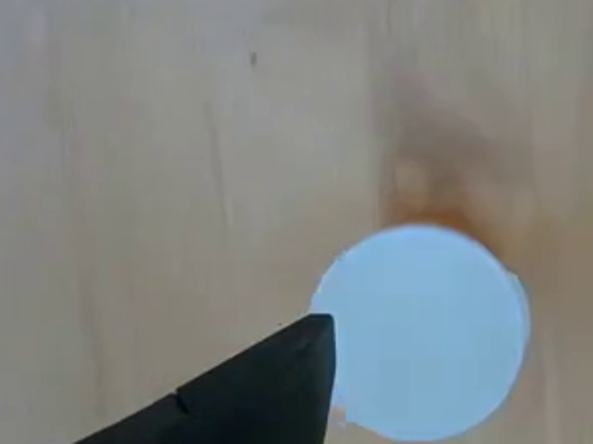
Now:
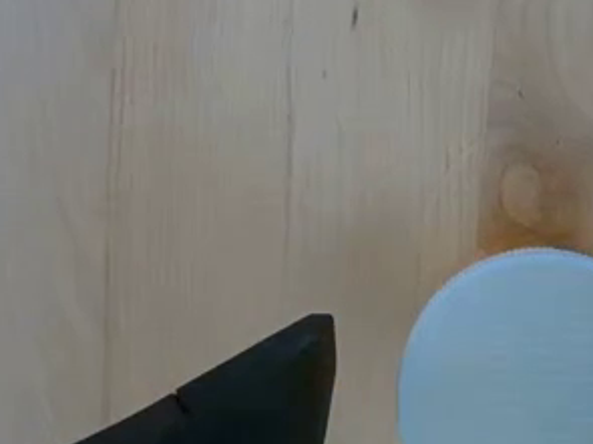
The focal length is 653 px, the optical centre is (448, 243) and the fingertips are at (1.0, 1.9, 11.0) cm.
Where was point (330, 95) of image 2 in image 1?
[244, 123]
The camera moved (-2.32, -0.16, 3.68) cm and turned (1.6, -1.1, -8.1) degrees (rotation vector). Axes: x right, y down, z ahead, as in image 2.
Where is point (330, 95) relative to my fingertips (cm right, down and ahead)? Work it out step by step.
In image 1: (244, 123)
Lens distortion: small
Without the rotation = (244, 123) rotated by (-1.6, 1.1, 8.1) degrees = (276, 116)
Parallax in x = 276 - 330 = -54 px
Pixels from centre = 276 - 448 = -172 px
Depth = (focal length * move right - pixels from centre * move ahead) / parallax = (653 * (-2.32) - (-172) * 3.68) / (-54) = (-1514.96 - (-632.96)) / (-54) = -882 / (-54) = 16.3 cm
Right of the camera = (x - centre x) * depth / focal length = (330 - 448) * 16.3 / 653 = -2.9 cm
Down from the camera = (y - centre y) * depth / focal length = (95 - 243) * 16.3 / 653 = -3.7 cm
Offset = (right, down, depth) - fingertips = (-2.9, -3.7, 16.3) - (1.0, 1.9, 11.0) = (-3.9, -5.6, 5.3) cm
Would the fingertips close on that exact spot? no
